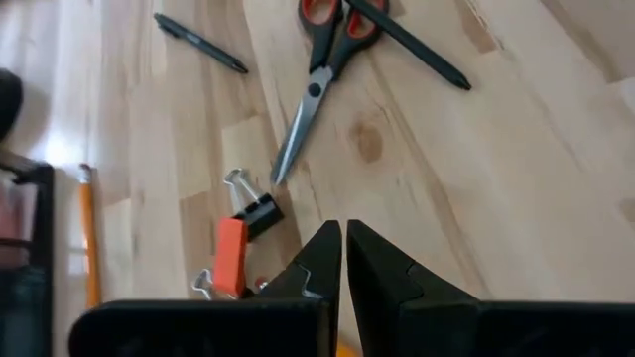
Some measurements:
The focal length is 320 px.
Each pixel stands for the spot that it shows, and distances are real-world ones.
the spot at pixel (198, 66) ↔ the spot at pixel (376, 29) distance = 6.5 in
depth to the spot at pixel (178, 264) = 9.3 in
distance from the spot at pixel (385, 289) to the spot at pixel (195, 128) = 9.9 in
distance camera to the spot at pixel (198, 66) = 11.8 in
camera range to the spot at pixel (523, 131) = 8.3 in
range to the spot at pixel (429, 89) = 9.3 in
